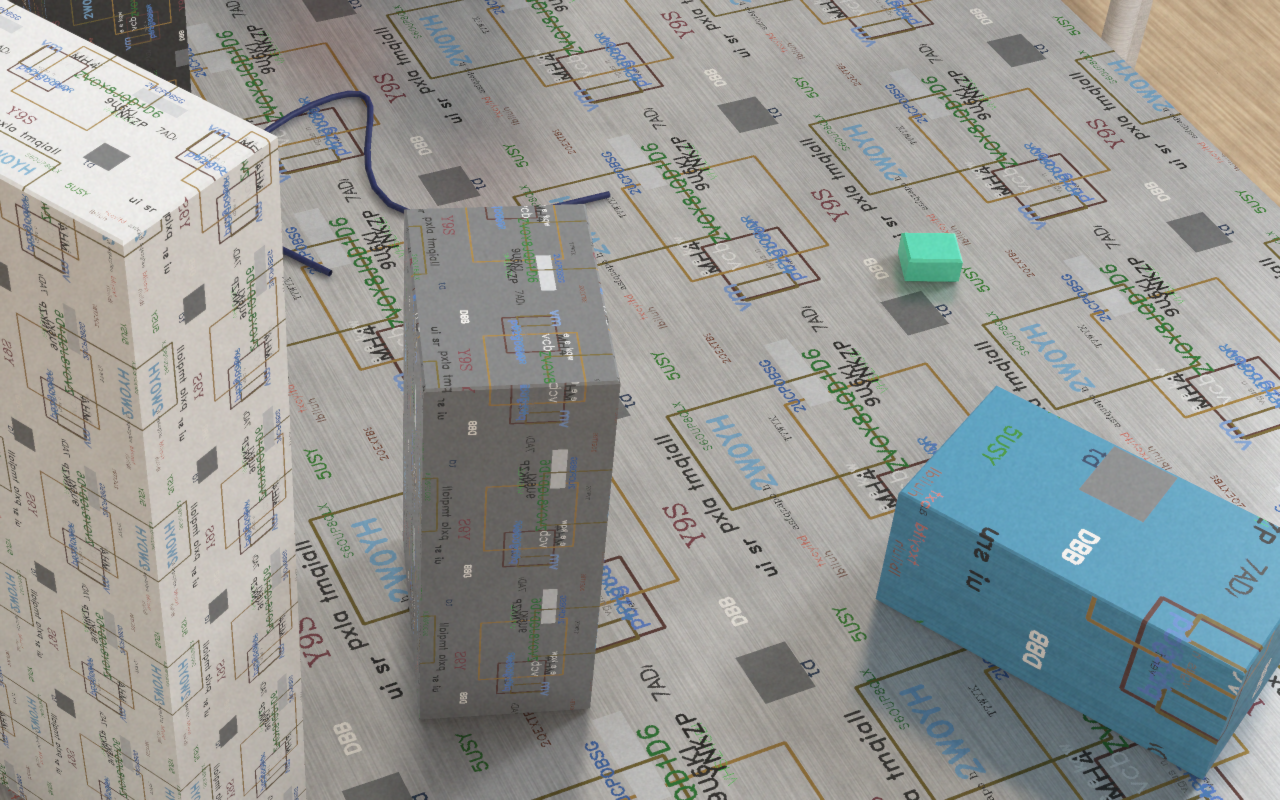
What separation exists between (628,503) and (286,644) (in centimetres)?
21.4

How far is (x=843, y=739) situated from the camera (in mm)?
821

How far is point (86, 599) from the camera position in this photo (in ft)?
2.19

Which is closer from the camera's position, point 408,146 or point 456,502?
point 456,502

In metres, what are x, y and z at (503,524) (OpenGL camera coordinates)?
(-0.045, -0.041, -0.749)

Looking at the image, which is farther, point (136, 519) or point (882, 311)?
point (882, 311)

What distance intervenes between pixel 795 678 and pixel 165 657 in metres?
0.27

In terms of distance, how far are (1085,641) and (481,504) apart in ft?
0.76

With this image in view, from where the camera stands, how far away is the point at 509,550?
2.486 feet

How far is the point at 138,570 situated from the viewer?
63.9cm

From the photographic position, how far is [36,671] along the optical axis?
2.341 feet

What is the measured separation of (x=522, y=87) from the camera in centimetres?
109.7

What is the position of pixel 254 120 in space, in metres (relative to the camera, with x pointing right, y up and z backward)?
(-0.180, 0.131, -1.062)

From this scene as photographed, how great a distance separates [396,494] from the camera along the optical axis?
0.89 meters

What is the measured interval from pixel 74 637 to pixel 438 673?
151mm

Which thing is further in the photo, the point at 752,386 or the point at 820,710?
the point at 752,386

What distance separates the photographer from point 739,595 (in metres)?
0.87
